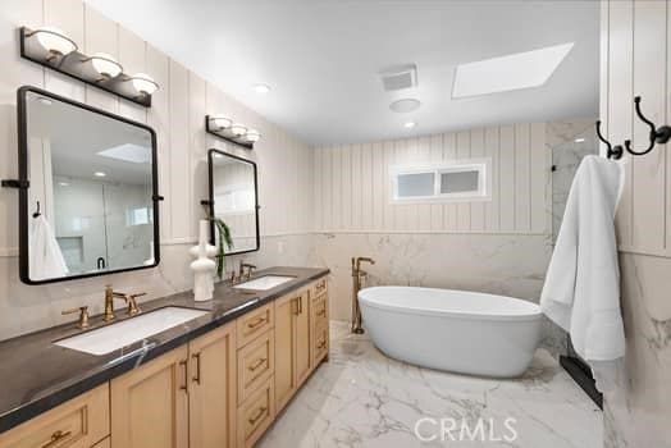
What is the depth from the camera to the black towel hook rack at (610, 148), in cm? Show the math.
Edges: (595, 124), (622, 156)
Real size across the line of sight ~ 14.3 cm
Apparent size = sqrt((622 - 595)**2 + (156 - 124)**2) = 42 px
Focal length ~ 270 px
Depth = focal length * real size / apparent size = 270 * 14.3 / 42 = 91.9 cm
